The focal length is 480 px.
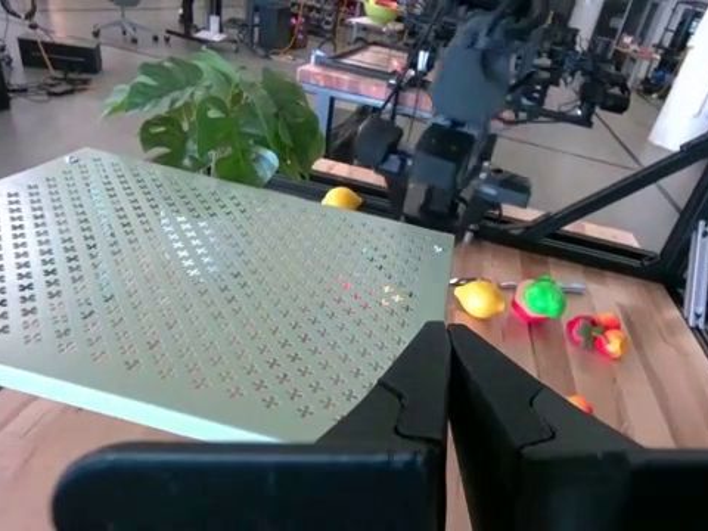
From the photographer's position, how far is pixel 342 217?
0.379 meters

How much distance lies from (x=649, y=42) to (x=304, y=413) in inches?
207.93

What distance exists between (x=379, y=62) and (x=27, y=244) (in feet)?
5.829

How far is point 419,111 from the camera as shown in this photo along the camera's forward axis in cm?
159.9

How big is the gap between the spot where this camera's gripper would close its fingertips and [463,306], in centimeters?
45.2

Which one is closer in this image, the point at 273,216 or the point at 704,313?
the point at 273,216

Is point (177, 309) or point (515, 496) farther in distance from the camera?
point (177, 309)

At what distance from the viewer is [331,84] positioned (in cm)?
168.1

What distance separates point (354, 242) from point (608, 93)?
145.3cm

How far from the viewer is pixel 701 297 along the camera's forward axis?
1.956 feet

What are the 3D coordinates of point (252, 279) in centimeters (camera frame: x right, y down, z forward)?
(-5.9, 0.8, 29.1)

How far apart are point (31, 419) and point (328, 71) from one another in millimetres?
1543

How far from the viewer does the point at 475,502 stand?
7.7cm

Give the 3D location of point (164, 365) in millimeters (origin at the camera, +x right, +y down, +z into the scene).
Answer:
(-85, 45, 224)

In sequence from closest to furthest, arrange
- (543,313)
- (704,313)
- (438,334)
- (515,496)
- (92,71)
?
(515,496)
(438,334)
(543,313)
(704,313)
(92,71)

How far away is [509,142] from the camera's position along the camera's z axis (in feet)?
12.770

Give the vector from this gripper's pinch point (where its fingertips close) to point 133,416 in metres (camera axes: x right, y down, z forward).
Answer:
(-0.112, 0.043, 0.099)

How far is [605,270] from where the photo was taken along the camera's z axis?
702mm

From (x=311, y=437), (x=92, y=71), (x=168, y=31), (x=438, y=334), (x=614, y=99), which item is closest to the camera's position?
(x=438, y=334)

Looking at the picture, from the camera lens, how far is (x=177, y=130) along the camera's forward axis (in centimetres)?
41.9

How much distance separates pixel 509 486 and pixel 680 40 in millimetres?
5398

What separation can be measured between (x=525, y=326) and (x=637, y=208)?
2.720m

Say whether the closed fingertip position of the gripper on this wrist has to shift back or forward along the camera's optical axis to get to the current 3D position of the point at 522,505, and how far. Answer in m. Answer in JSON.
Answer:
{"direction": "back", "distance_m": 0.052}

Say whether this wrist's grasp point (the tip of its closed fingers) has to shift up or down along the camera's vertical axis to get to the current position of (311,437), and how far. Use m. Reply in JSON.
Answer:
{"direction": "down", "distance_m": 0.051}

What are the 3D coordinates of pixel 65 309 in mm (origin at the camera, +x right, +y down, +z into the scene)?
(-141, 22, 248)

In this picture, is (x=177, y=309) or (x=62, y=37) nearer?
(x=177, y=309)

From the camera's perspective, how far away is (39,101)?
11.020ft
